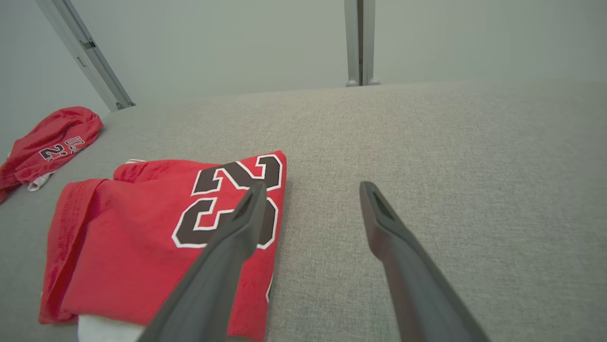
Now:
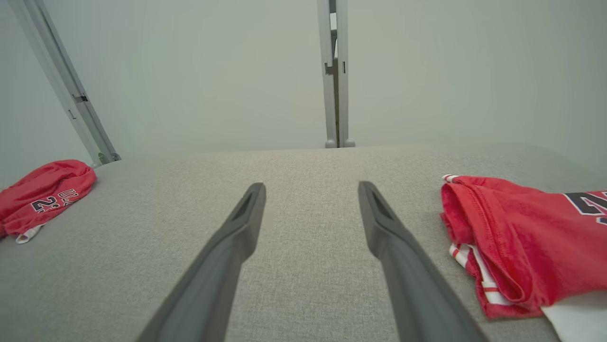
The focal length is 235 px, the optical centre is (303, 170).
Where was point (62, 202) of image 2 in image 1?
[70, 150]
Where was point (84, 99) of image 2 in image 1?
[92, 44]
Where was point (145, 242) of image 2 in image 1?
hidden
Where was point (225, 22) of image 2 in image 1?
out of view
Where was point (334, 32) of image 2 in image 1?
out of view
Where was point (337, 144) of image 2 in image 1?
[360, 84]
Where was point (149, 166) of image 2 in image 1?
[154, 112]
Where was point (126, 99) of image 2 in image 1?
[132, 41]
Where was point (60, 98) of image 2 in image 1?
[67, 44]
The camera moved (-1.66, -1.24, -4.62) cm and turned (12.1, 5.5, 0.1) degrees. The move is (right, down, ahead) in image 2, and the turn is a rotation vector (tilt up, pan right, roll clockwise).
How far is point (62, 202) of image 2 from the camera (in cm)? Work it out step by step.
Match in image 1: (70, 150)
Lens distortion: too large to triangulate
Depth ~ 39.9 cm
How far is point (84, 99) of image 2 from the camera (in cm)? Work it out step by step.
Match in image 1: (92, 44)
Lens distortion: too large to triangulate
Depth ~ 92.4 cm
